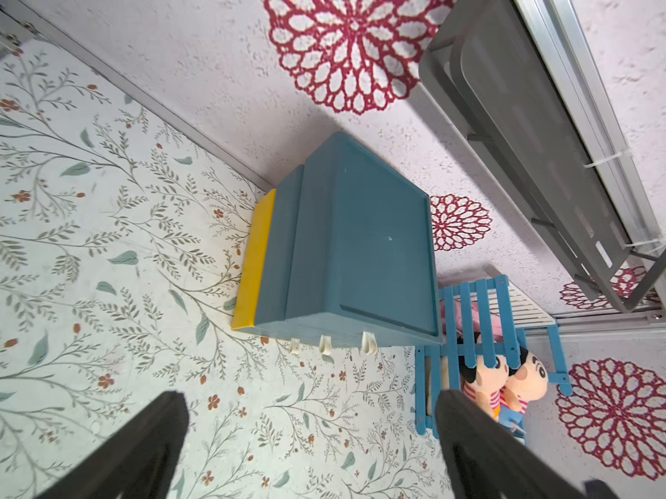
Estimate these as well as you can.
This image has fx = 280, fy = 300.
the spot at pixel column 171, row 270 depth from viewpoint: 0.368 meters.
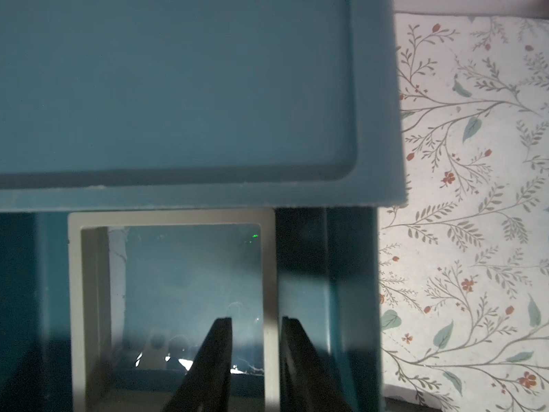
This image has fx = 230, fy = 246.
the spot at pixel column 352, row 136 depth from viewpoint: 0.063 meters.
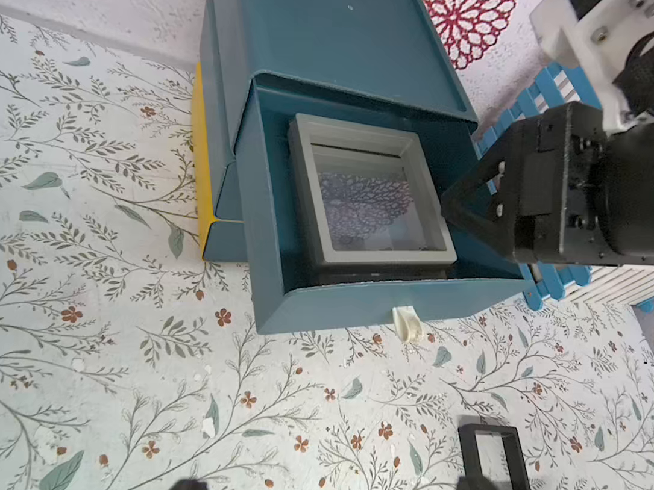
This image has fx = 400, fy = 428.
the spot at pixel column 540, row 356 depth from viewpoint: 0.535 meters.
